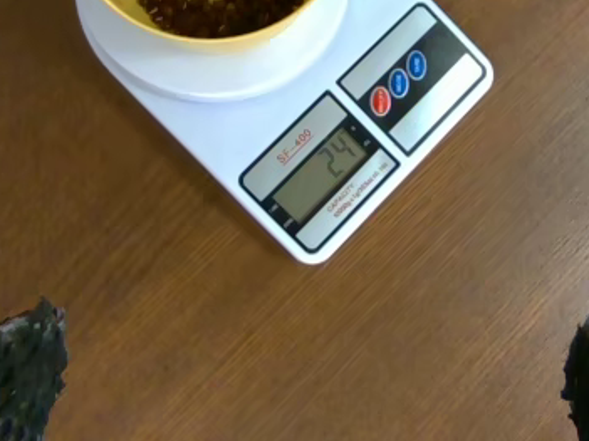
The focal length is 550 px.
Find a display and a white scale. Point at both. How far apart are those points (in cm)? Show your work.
Display: pixel (336, 160), depth: about 28.7 cm
White scale: pixel (311, 118), depth: about 28.7 cm
Gap in the image plane: about 2.6 cm
Depth gap = 28.7 - 28.7 = 0.0 cm
Total distance = sqrt(gap in the image plane^2 + depth gap^2) = sqrt(2.6^2 + 0.0^2) = 2.6 cm
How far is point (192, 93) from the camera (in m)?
0.271
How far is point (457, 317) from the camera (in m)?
0.296
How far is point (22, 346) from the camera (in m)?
0.083
